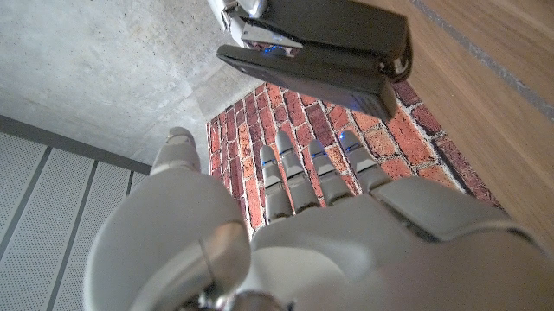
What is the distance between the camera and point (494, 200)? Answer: Approximately 40.2 centimeters.
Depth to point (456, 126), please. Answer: Maybe 42.2 centimeters.
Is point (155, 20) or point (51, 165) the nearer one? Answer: Looks like point (155, 20).
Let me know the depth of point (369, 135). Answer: Depth: 58.7 centimeters.
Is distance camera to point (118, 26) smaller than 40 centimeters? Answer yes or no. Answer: no
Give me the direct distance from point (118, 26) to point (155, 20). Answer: Approximately 13.6 centimeters.
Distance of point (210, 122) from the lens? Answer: That's 110.3 centimeters.
